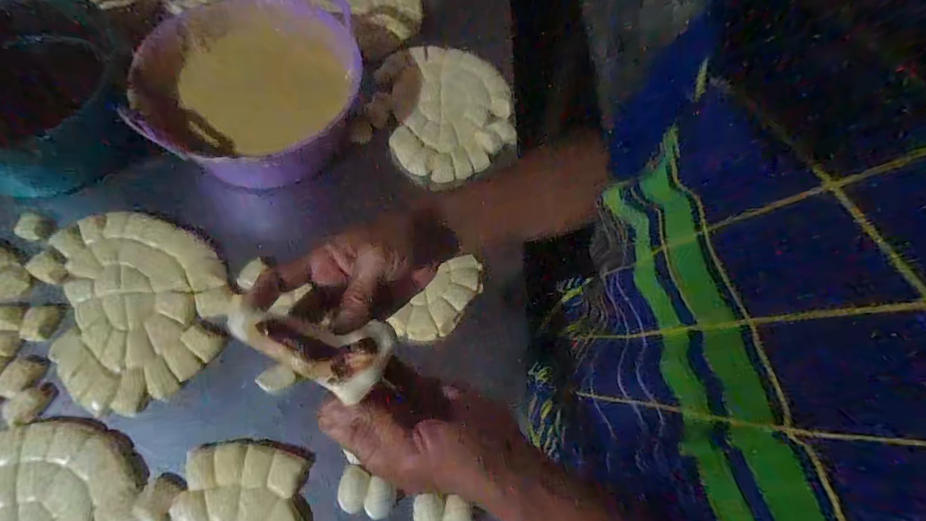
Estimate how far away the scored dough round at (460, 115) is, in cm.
69.4
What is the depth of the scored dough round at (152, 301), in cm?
55.4
